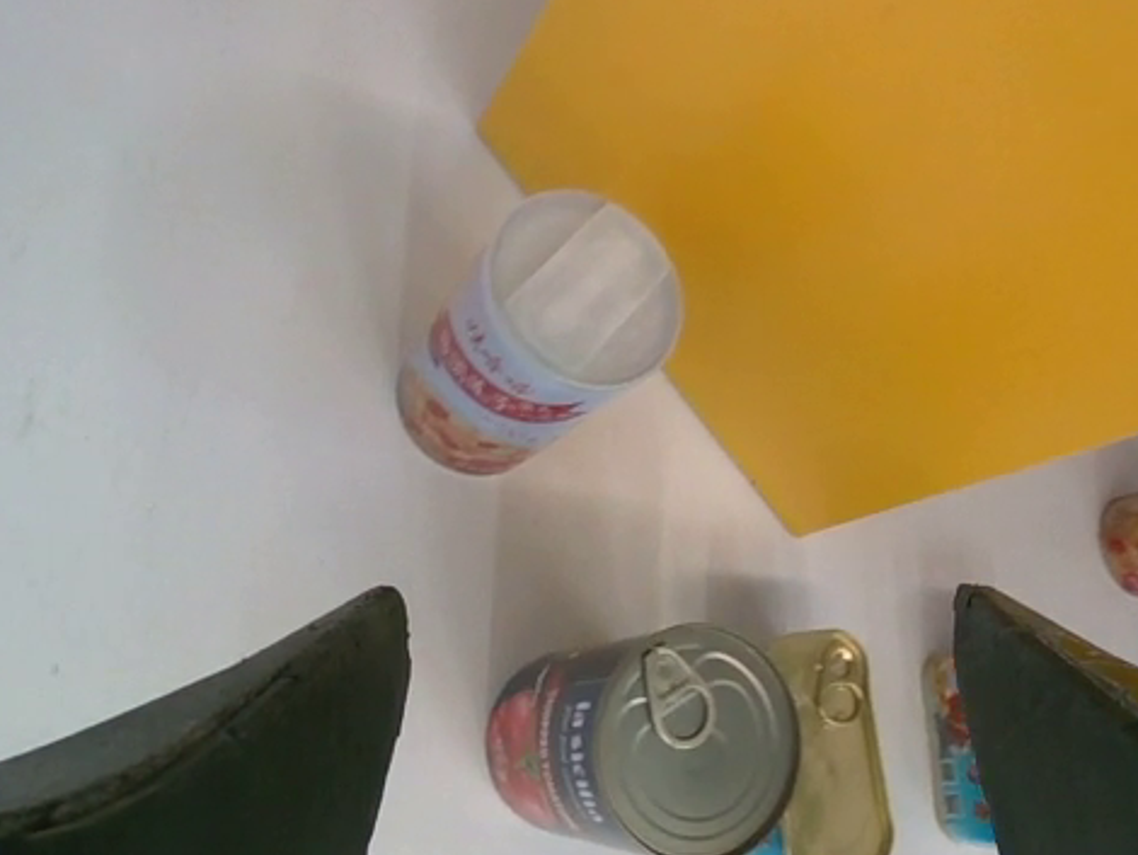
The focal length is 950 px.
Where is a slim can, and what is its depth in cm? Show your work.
Pixel: (565, 318)
Endpoints: (465, 287), (613, 397)
Apparent size = sqrt((613 - 465)^2 + (397 - 287)^2) = 184 px
Physical size ≈ 5.6 cm
Depth = focal length * physical size / apparent size = 950 * 5.6 / 184 = 28.9 cm
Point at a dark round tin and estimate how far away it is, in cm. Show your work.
Pixel: (654, 742)
Endpoints: (642, 638), (642, 848)
Apparent size = 848 - 638 = 210 px
Physical size ≈ 6.2 cm
Depth = focal length * physical size / apparent size = 950 * 6.2 / 210 = 28.0 cm
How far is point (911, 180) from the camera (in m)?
0.30
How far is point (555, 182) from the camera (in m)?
0.41
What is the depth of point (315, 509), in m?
0.35
